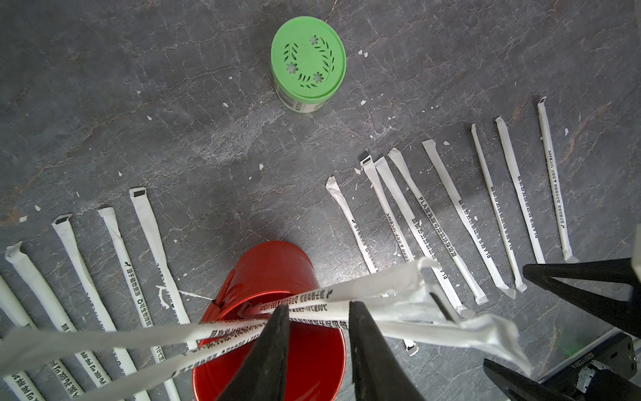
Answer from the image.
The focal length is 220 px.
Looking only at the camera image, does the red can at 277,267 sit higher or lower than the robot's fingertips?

Higher.

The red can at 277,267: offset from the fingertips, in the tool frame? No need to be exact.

3cm to the left, 4cm down, 7cm forward.

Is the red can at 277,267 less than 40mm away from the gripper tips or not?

no

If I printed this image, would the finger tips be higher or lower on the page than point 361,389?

Higher.

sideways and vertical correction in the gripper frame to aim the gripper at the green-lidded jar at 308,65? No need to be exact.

1cm to the left, 9cm up.

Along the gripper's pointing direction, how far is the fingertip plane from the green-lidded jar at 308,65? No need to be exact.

Approx. 16cm.

